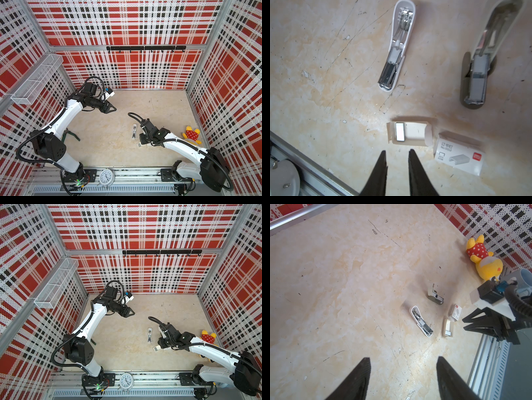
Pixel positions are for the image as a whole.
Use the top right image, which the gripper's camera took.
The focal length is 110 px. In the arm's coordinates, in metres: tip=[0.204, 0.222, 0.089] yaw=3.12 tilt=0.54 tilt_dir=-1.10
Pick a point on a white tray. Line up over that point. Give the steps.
White tray: pixel (416, 135)
Where the gripper would land: (409, 129)
Error right in the picture ≈ 0.010 m
Error up in the picture ≈ -0.007 m
Picture right, in the arm's axes = (cos(yaw), sin(yaw)) = (cos(3.12), sin(3.12)) = (-1.000, 0.022)
Picture up, in the arm's axes = (-sin(yaw), cos(yaw)) = (-0.022, -1.000)
Move = error right × picture right + error up × picture up = 0.010 × (-1.000, 0.022) + (-0.007) × (-0.022, -1.000) = (-0.010, 0.007) m
New position = tip + move = (0.204, 0.222) + (-0.010, 0.007) = (0.194, 0.229) m
Length of the move = √((-0.010)² + 0.007²) = 0.012 m
Lined up already (within 0.02 m)? 0.012 < 0.02, so yes
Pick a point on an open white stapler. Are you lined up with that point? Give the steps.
Open white stapler: pixel (397, 49)
Where the gripper would land: (409, 129)
Error right in the picture ≈ -0.014 m
Error up in the picture ≈ 0.111 m
Picture right, in the arm's axes = (cos(yaw), sin(yaw)) = (cos(3.12), sin(3.12)) = (-1.000, 0.022)
Picture up, in the arm's axes = (-sin(yaw), cos(yaw)) = (-0.022, -1.000)
Move = error right × picture right + error up × picture up = -0.014 × (-1.000, 0.022) + 0.111 × (-0.022, -1.000) = (0.012, -0.111) m
New position = tip + move = (0.204, 0.222) + (0.012, -0.111) = (0.216, 0.111) m
Length of the move = √(0.012² + (-0.111)²) = 0.112 m
Lined up (within 0.02 m)? 0.112 ≥ 0.02, so no
